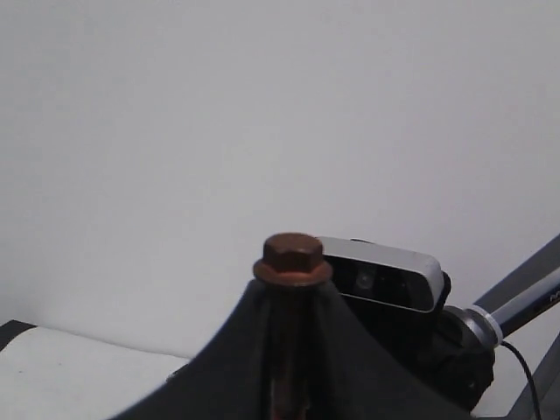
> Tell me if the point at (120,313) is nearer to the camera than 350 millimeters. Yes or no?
no
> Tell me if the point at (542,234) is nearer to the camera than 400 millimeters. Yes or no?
no
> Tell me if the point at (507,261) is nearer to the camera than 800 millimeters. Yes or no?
yes
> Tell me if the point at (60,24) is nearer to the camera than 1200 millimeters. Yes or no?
yes
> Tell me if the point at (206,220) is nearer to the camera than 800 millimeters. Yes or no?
yes
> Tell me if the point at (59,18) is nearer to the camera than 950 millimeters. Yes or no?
yes
